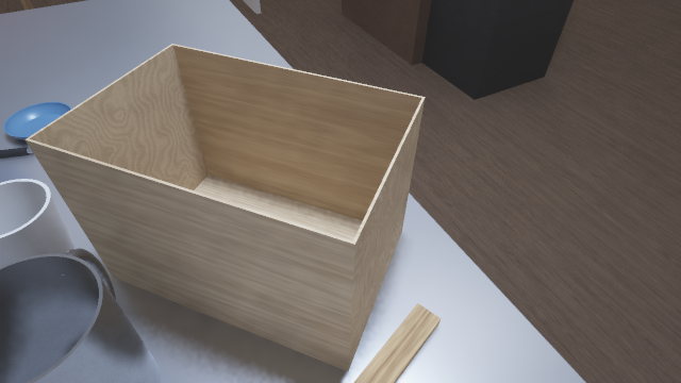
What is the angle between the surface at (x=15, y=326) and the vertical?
0°
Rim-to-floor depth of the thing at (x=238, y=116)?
16.5 cm
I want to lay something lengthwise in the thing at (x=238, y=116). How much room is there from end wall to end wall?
24.1 cm
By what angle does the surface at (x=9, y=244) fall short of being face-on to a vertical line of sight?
83°
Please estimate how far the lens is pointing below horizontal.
44°
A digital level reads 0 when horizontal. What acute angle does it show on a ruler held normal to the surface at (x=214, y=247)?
0°
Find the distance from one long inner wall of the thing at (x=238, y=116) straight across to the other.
15.8 cm
